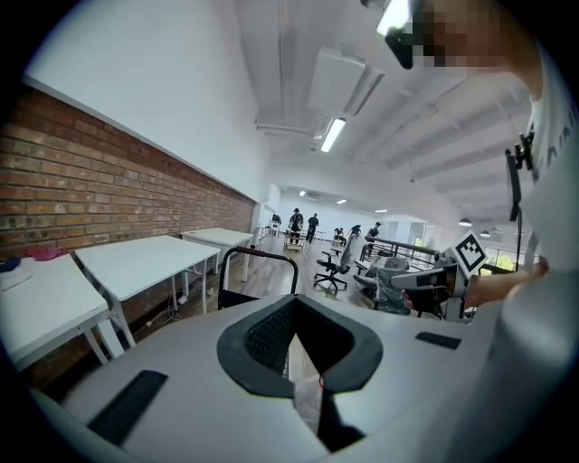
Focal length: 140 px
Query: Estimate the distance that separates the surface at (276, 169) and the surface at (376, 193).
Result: approx. 3.26 meters
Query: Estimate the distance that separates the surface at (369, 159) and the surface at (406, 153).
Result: approx. 1.18 meters
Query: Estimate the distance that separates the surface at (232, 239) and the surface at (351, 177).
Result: approx. 3.90 meters
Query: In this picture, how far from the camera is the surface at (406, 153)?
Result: approx. 2.76 meters
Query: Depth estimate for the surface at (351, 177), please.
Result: approx. 3.88 meters
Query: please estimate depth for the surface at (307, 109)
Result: approx. 2.15 meters
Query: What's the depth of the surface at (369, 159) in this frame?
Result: approx. 3.73 meters
